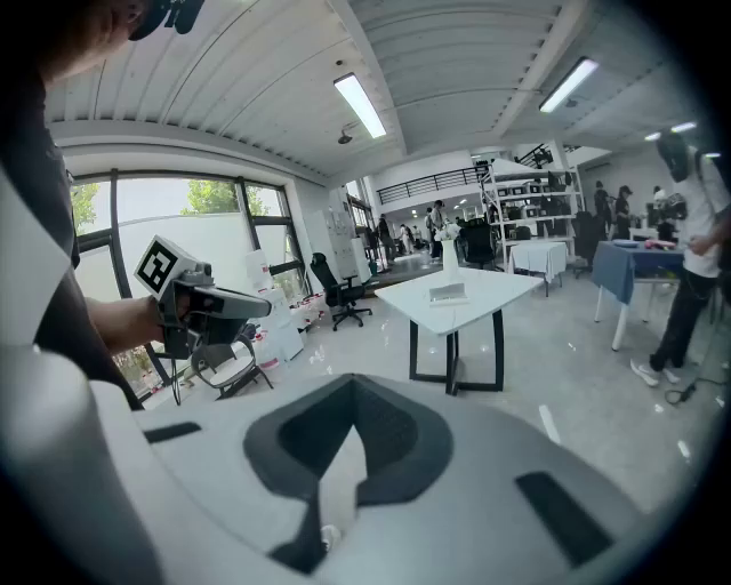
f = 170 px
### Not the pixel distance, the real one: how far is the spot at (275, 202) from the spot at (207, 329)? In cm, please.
Roughly 329.7 centimetres.

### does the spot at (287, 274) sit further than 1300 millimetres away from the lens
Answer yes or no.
Yes.

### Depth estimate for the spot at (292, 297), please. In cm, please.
Roughly 302.2 centimetres.

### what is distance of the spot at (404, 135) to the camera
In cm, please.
Roughly 238.8 centimetres.

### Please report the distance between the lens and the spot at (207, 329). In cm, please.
Roughly 20.6 centimetres.

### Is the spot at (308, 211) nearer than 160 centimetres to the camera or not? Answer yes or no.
No.

